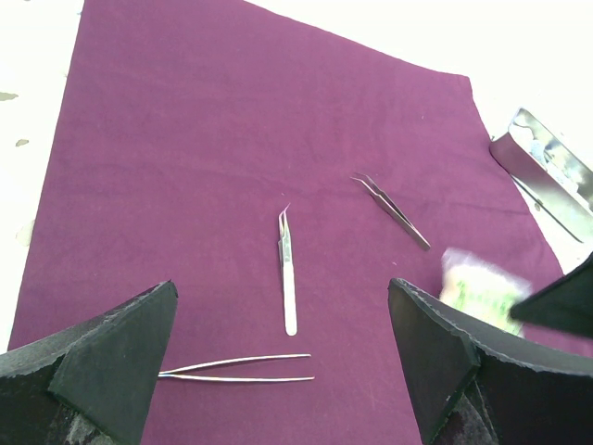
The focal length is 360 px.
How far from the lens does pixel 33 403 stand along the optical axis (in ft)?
0.222

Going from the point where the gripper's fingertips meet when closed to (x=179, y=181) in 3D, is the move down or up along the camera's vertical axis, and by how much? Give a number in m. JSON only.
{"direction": "up", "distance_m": 0.062}

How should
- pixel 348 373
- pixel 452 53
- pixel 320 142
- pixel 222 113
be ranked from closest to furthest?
pixel 348 373
pixel 222 113
pixel 320 142
pixel 452 53

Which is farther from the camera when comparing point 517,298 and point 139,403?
point 517,298

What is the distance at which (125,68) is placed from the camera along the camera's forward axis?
0.345m

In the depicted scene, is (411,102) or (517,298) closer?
(517,298)

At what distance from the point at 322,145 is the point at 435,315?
33.4 centimetres

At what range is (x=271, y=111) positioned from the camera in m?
0.404

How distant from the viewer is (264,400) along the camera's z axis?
0.824ft

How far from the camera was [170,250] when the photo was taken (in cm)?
27.5

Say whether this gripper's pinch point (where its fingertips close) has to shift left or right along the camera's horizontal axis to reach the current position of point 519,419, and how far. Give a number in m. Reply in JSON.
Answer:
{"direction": "right", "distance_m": 0.047}

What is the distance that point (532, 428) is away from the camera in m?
0.061

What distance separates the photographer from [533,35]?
709 mm

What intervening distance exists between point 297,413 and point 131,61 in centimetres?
35.2

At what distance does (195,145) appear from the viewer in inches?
13.22

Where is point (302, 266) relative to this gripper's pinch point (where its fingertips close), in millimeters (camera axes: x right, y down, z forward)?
(8, 12, 172)

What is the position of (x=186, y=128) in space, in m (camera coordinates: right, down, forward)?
(-0.110, -0.092, 0.341)

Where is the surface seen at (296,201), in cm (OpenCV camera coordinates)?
(-0.5, -2.3, 35.4)

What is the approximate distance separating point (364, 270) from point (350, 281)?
22 millimetres

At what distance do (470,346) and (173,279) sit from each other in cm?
22.8

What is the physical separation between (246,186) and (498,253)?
1.091ft

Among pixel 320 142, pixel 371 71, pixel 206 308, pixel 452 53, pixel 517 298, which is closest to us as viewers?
pixel 206 308

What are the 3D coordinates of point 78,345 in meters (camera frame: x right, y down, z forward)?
(-0.052, 0.028, 0.084)

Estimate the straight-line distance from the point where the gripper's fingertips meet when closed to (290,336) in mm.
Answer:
148

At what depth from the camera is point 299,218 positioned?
34.6 cm

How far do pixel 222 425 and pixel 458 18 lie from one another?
28.79 inches

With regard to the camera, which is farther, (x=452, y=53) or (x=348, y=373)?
(x=452, y=53)
